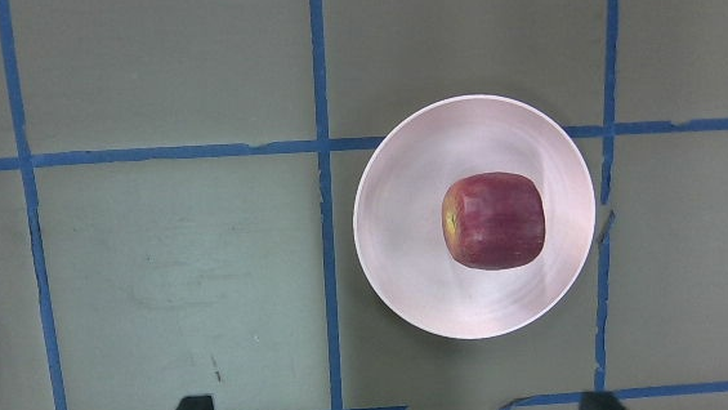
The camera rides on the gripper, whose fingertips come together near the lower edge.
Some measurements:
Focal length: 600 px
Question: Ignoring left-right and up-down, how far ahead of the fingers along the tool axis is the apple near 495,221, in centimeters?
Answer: 28.0 cm

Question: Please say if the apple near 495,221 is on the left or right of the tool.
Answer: right

